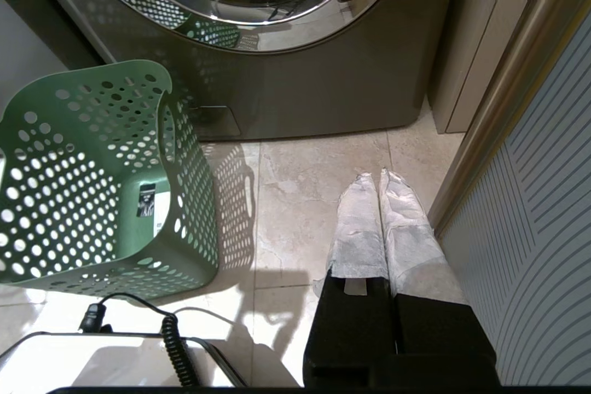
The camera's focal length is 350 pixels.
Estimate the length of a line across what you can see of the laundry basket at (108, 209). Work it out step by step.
True size ≈ 40.4 cm
Opposite edges: (108, 64), (108, 293)
Size in the image = 293 − 64 = 229 px
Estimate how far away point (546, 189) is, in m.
0.31
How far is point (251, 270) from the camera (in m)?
0.77
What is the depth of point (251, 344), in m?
0.70
